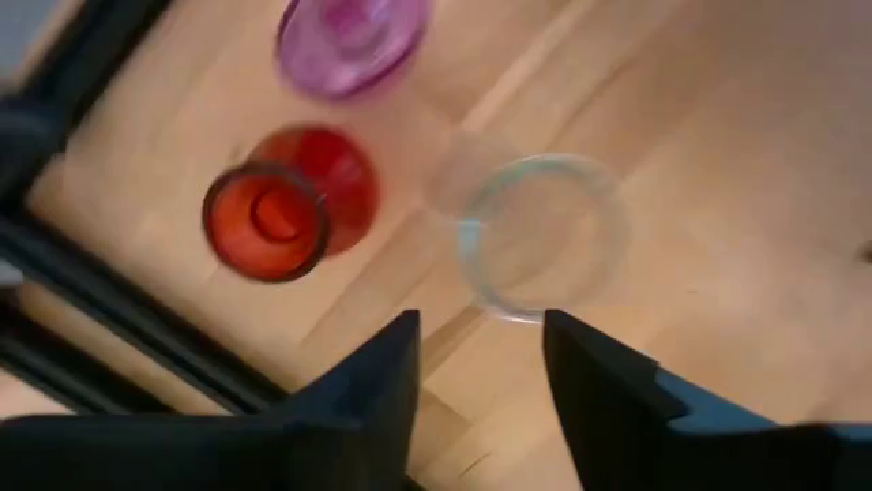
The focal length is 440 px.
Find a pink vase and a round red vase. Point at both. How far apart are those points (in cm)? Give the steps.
Pink vase: pixel (349, 40), depth ≈ 15.7 cm
Round red vase: pixel (292, 203), depth ≈ 15.4 cm
Offset in the image plane ≈ 6.2 cm
Depth offset = 15.7 - 15.4 = 0.3 cm
Distance = √(offset in the image plane² + depth offset²) = √(6.2² + 0.3²) = 6.2 cm
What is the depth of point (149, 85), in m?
0.222
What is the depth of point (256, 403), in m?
0.257
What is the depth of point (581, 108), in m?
0.245
